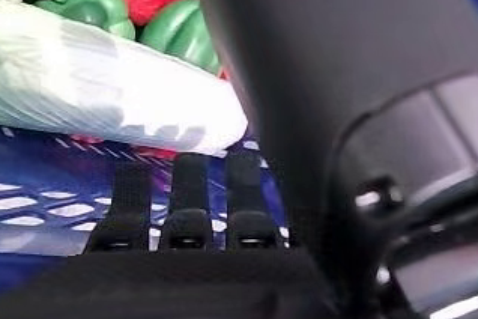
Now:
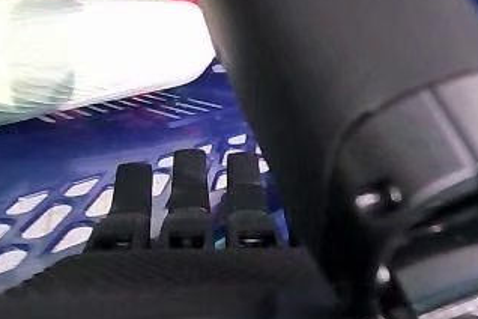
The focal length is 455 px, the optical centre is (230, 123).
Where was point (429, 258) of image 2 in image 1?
on the gripper
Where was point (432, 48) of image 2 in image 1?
on the gripper
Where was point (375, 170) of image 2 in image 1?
on the gripper
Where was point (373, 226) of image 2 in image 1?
on the gripper
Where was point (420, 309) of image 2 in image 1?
on the gripper
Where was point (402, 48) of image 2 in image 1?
on the gripper
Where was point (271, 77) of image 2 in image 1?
on the gripper
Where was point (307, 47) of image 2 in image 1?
on the gripper
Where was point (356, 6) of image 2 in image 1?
on the gripper
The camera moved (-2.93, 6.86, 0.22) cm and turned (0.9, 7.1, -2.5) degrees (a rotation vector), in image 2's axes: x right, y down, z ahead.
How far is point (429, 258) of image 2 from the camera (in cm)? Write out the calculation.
Match in image 1: it moves with the camera, so can't triangulate
Depth: about 5.6 cm
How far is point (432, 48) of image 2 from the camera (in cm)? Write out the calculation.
Match in image 1: it moves with the camera, so can't triangulate
Depth: about 5.6 cm
